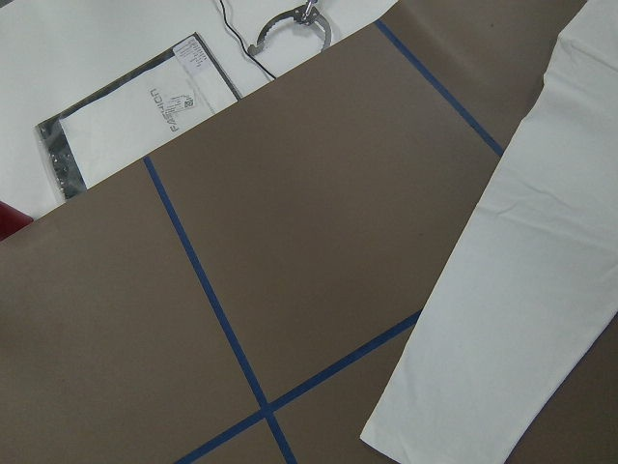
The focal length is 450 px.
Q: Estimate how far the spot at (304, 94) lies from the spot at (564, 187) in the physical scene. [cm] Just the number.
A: 36.1
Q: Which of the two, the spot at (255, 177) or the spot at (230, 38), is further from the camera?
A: spot at (230, 38)
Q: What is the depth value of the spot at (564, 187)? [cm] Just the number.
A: 52.9
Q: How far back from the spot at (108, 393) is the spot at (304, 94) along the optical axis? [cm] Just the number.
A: 11.2
